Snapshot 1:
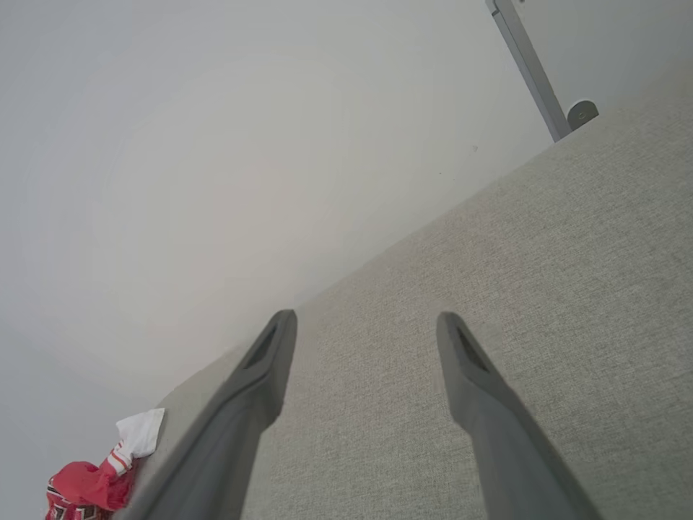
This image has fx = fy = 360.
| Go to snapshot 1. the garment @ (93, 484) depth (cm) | 44 |
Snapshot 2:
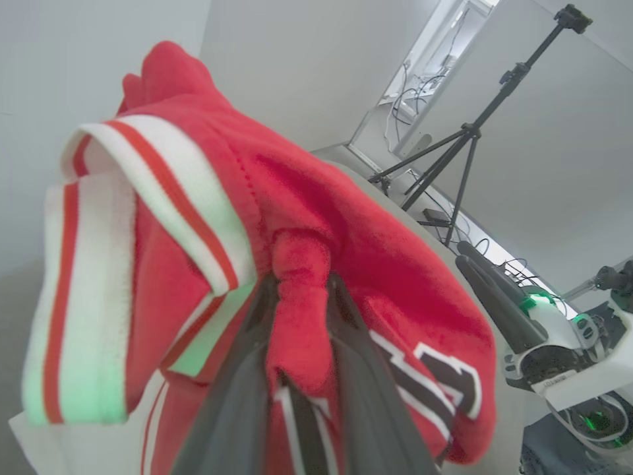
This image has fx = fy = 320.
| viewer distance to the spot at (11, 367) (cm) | 21 |
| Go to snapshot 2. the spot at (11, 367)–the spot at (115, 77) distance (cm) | 31 |
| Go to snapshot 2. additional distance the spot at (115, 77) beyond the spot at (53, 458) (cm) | 17 |
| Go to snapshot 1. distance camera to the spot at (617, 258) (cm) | 20 |
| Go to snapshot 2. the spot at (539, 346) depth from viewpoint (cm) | 28 |
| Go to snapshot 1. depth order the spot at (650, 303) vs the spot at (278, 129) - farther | spot at (278, 129) |
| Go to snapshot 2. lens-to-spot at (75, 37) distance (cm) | 30 |
